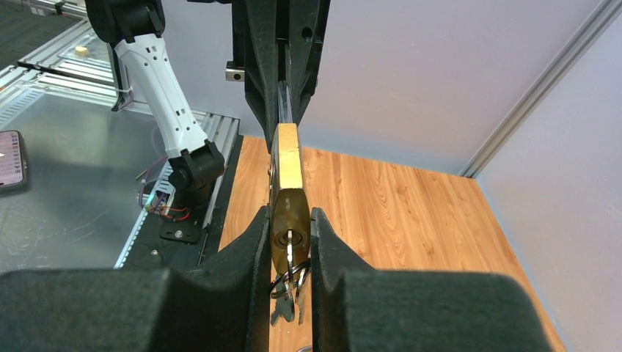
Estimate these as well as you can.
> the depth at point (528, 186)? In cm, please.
Around 78.1 centimetres
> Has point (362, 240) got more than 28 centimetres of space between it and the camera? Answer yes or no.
Yes
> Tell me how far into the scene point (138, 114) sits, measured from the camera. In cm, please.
Around 78.9 centimetres
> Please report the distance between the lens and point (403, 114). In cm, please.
Around 85.0 centimetres
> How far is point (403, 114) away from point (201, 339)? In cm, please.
Around 86.8 centimetres
